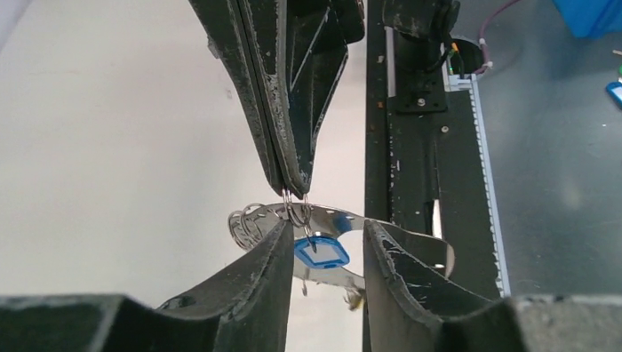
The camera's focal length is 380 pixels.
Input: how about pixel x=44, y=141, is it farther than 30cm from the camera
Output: Yep
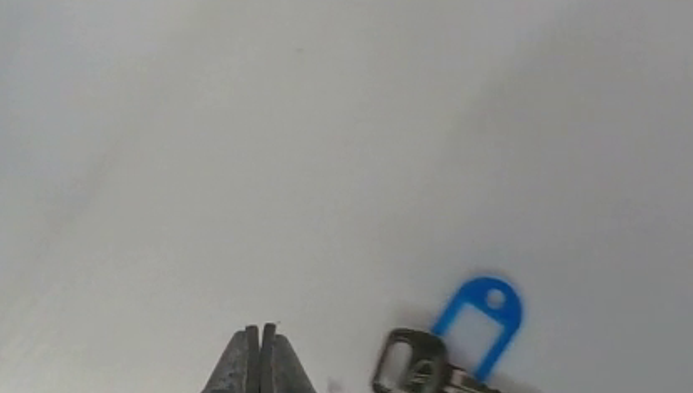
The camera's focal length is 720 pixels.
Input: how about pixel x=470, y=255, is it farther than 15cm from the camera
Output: Yep
